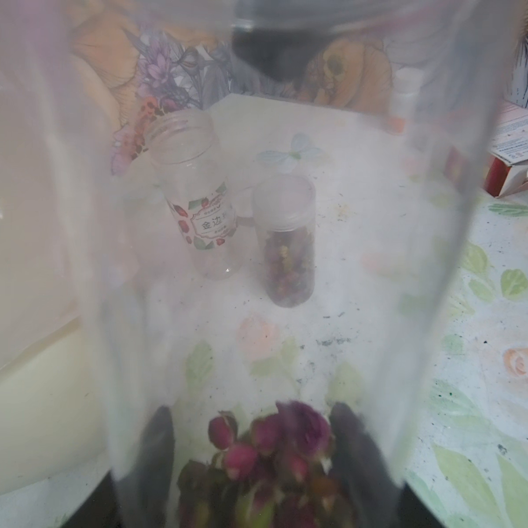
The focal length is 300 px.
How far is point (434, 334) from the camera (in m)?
0.275
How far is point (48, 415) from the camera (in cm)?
17.7
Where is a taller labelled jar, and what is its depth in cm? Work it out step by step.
Position in the image: (198, 210)
Edge pixels: (168, 205), (226, 186)
Size in pixels = √((226 - 168)² + (205 - 186)²) = 61 px
Real size ≈ 6.8 cm
Distance = focal length × real size / size in pixels = 300 × 6.8 / 61 = 33.4 cm
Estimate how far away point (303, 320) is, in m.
0.308
